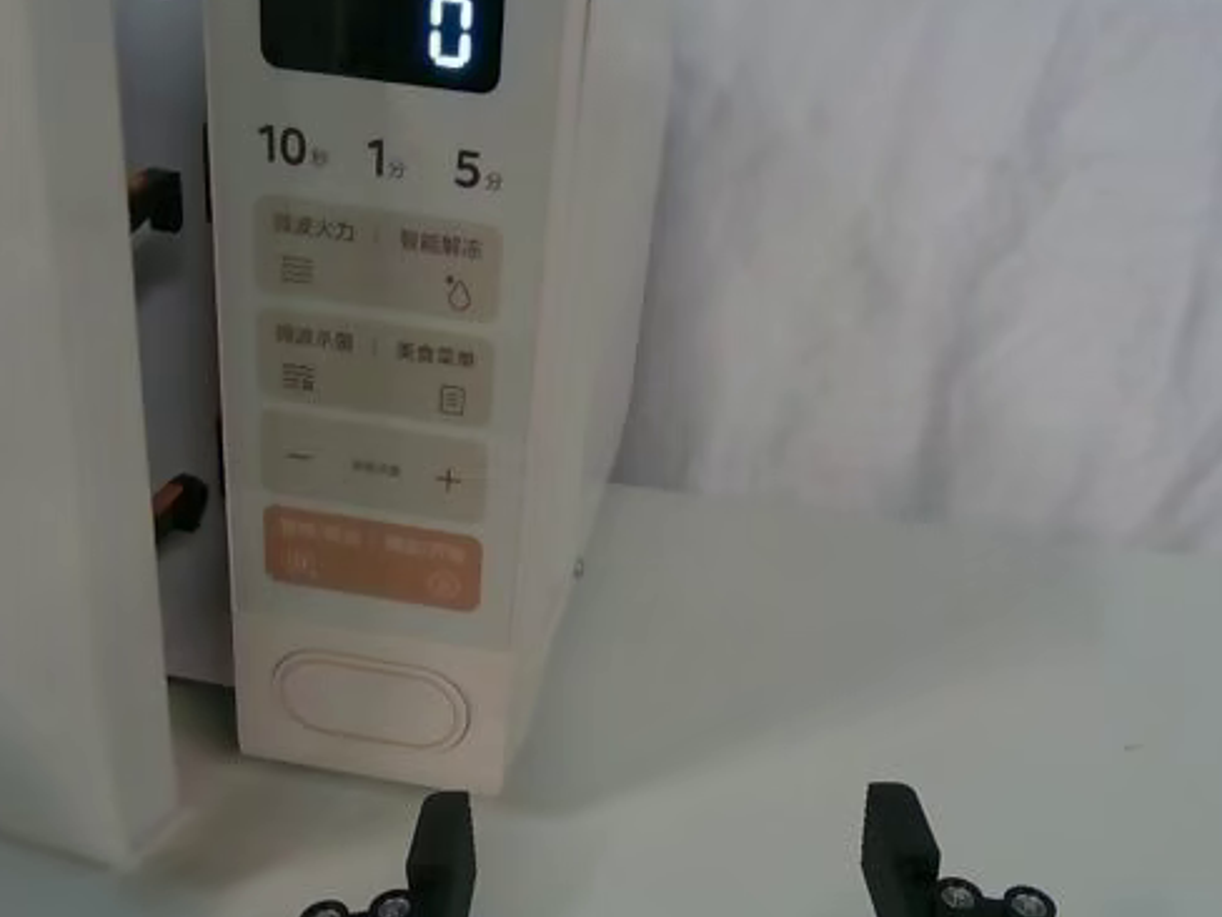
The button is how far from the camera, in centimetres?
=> 27.8 centimeters
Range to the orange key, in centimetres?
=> 25.8 centimeters
